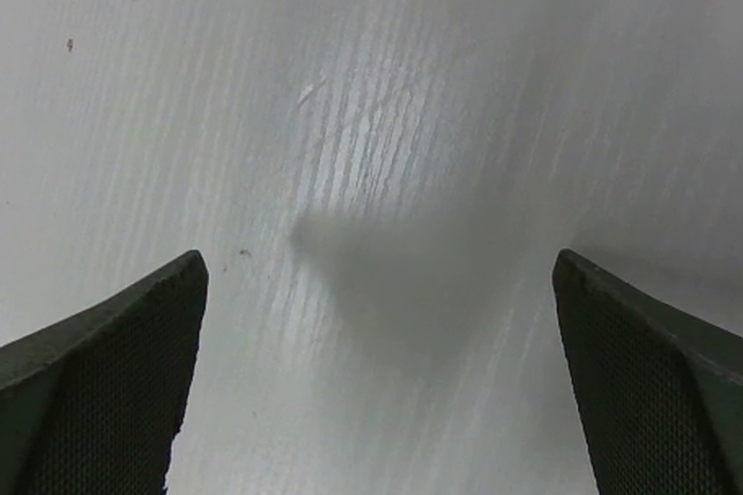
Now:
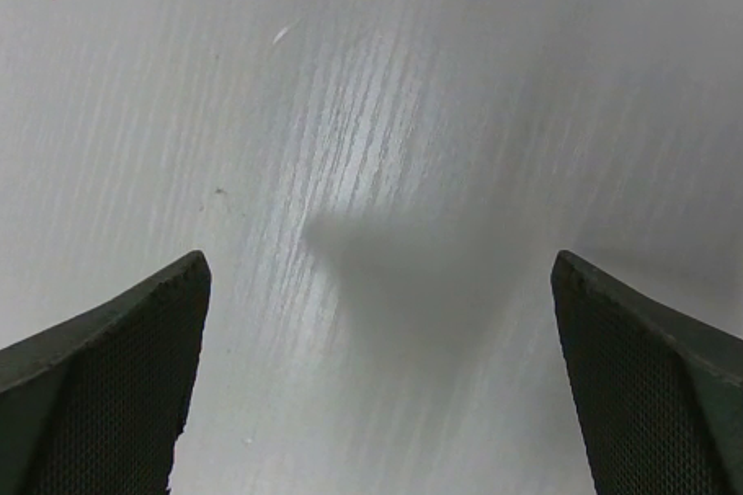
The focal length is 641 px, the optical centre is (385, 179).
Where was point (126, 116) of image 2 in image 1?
[146, 173]
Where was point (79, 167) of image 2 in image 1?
[98, 223]
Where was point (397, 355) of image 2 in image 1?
[429, 425]
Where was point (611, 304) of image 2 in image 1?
on the gripper
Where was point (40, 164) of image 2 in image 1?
[58, 219]
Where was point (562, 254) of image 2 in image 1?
on the gripper
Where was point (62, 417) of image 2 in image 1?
on the gripper
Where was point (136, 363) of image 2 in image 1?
on the gripper
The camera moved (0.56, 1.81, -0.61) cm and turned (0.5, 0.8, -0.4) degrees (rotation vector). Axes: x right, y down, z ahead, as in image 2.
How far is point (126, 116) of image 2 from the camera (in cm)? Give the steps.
Match in image 1: (146, 173)
Lens distortion: small
Without the rotation = (146, 173) rotated by (-0.5, -0.8, 0.4) degrees = (136, 177)
Shift in y = 177 − 116 = 61 px
Pixels from centre = 177 − 179 = -2 px
Depth = (focal length × move down − pixels from centre × move ahead) ÷ shift = (641 × 1.81 − (-2) × (-0.61)) ÷ 61 = (1160.21 − 1.22) ÷ 61 = 1158.99 ÷ 61 = 19.0 cm
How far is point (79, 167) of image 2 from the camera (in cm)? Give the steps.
Match in image 1: (98, 223)
Lens distortion: small
Without the rotation = (98, 223) rotated by (-0.5, -0.8, 0.4) degrees = (87, 227)
Shift in y = 227 − 167 = 60 px
Pixels from centre = 227 − 179 = 48 px
Depth = (focal length × move down − pixels from centre × move ahead) ÷ shift = (641 × 1.81 − 48 × (-0.61)) ÷ 60 = (1160.21 − (-29.28)) ÷ 60 = 1189.49 ÷ 60 = 19.8 cm
